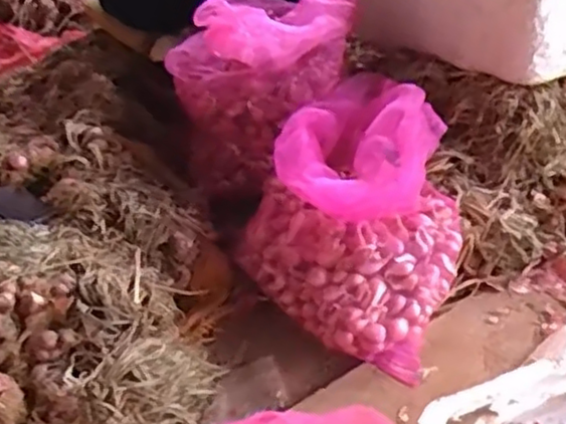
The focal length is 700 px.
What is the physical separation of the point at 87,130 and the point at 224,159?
27.0 centimetres

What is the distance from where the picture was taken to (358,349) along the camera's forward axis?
105.9 centimetres

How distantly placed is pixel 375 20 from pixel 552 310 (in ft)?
2.633

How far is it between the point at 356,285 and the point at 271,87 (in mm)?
410

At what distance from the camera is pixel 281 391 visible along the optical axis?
1.059 meters

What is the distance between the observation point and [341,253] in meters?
1.102

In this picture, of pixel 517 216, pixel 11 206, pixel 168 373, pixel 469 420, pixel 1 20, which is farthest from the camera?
pixel 1 20

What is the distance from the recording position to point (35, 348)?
39.99 inches

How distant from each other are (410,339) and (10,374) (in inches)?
22.79

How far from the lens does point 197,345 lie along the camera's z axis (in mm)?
1120

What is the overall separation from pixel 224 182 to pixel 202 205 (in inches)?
2.50

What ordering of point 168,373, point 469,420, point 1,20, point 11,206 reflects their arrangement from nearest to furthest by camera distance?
point 469,420 → point 168,373 → point 11,206 → point 1,20

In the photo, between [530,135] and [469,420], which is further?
[530,135]

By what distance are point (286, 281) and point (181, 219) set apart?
0.225 m

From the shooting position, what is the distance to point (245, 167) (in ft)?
4.373

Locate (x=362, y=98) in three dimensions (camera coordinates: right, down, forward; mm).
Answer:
(144, -205, 1272)

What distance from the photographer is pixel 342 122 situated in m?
1.261

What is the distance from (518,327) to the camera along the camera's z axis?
109.9cm

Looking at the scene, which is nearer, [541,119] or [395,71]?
[541,119]

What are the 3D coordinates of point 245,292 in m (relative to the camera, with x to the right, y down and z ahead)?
(-0.065, 0.142, 1.237)

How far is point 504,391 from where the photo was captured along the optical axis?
50.4 centimetres

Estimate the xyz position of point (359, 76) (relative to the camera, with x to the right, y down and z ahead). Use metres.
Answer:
(0.140, -0.249, 1.293)

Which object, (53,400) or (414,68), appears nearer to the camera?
(53,400)
